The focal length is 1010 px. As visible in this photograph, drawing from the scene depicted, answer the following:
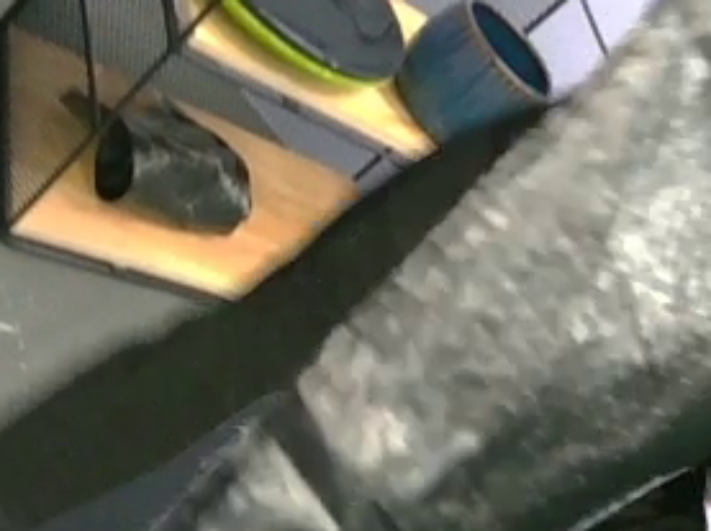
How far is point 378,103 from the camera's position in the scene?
0.563m

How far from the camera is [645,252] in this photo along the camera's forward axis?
0.077m

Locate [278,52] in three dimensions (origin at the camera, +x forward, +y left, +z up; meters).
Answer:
(0.488, 0.035, 0.101)

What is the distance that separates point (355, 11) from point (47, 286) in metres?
0.219

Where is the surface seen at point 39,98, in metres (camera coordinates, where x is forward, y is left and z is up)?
(0.594, 0.175, 0.094)

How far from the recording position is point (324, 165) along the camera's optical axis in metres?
0.792

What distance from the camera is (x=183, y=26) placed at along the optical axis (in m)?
0.470

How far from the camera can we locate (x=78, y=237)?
575 mm

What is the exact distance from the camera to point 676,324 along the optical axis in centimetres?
7.8

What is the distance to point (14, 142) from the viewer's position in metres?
0.576

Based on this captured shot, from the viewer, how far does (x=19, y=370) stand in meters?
0.518

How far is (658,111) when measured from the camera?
0.076 meters

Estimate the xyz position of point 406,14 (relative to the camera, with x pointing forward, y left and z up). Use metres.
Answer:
(0.619, -0.033, 0.154)
